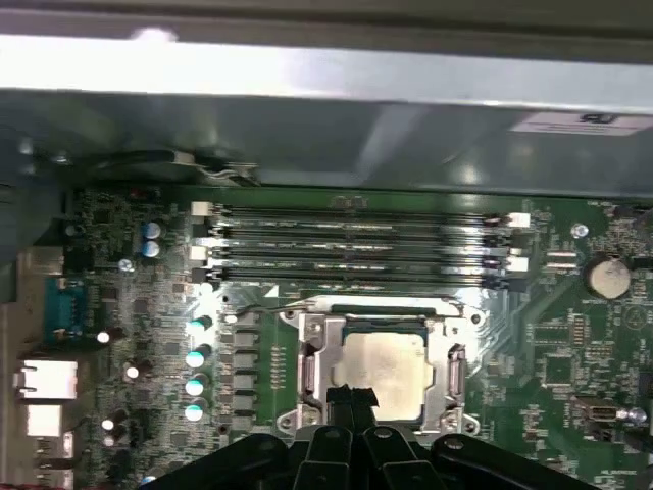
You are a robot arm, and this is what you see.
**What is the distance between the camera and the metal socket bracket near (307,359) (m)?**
about 0.201 m

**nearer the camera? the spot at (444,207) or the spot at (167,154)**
the spot at (167,154)

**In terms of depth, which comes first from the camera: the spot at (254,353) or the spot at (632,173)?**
the spot at (632,173)

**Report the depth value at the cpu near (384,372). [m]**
about 0.199 m

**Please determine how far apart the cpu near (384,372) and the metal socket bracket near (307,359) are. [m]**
about 0.038 m

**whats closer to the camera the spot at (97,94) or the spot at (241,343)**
the spot at (97,94)

